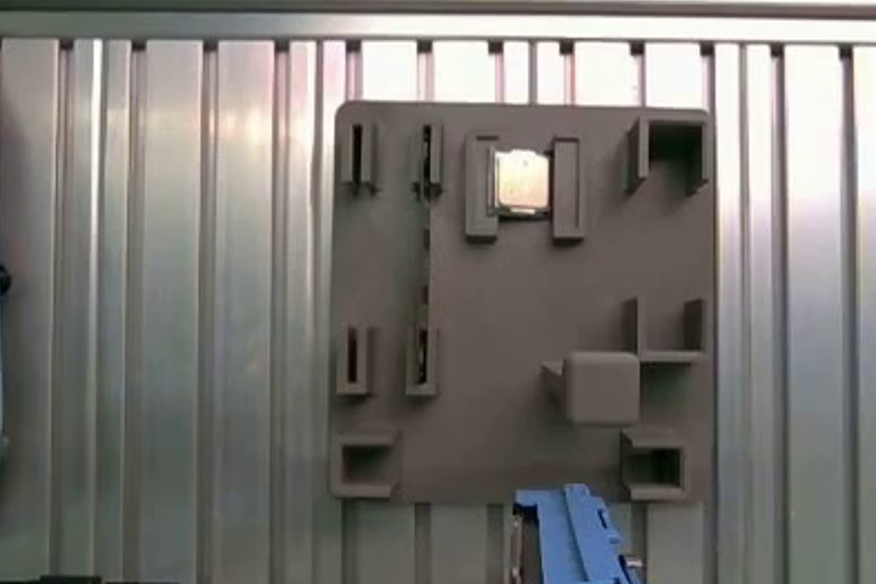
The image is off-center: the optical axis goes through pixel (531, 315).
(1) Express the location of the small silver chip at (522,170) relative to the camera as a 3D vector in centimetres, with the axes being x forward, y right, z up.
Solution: (47.2, -0.4, 7.7)
